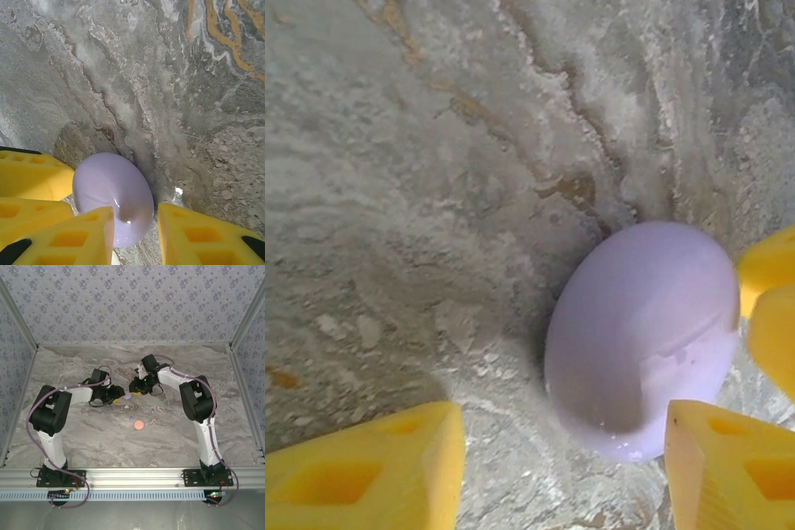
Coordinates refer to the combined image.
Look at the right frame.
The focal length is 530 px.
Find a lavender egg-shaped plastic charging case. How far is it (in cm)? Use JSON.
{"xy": [643, 331], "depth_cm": 9.3}
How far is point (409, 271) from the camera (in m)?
0.082
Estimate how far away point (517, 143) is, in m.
0.090
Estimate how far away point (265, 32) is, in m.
0.062
